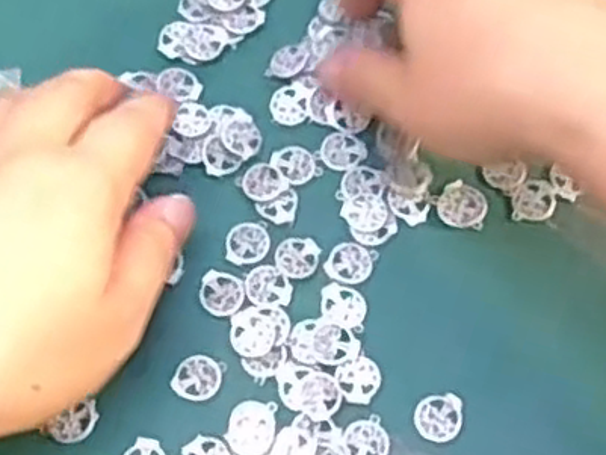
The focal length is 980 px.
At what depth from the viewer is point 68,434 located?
1.005 ft

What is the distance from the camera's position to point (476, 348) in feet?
1.062

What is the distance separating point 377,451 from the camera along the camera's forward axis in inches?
12.13

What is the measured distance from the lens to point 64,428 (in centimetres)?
30.7

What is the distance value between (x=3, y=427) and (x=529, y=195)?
7.62 inches

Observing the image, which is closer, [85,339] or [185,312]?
[85,339]

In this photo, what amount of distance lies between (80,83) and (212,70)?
0.196ft

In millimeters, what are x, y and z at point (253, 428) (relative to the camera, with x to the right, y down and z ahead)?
(-16, 64, 308)

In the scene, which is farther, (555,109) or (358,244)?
(358,244)

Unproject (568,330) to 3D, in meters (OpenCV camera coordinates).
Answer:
(0.090, 0.035, 0.329)

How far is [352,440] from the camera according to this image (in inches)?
12.17

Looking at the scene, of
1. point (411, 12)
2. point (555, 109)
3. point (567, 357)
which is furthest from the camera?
point (567, 357)

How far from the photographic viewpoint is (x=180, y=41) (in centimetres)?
36.5

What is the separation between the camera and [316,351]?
0.320 meters

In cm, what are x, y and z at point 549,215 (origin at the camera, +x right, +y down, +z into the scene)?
(8.6, -0.4, 34.2)

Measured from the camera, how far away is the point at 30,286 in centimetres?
25.1

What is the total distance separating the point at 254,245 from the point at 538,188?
4.04 inches

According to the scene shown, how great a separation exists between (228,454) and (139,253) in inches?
2.78

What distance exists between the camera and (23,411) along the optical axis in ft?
0.833

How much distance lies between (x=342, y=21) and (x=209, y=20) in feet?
0.165

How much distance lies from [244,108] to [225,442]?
0.400 ft

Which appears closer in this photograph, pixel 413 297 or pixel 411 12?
pixel 411 12

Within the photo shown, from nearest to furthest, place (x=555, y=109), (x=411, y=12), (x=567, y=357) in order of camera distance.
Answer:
1. (x=555, y=109)
2. (x=411, y=12)
3. (x=567, y=357)
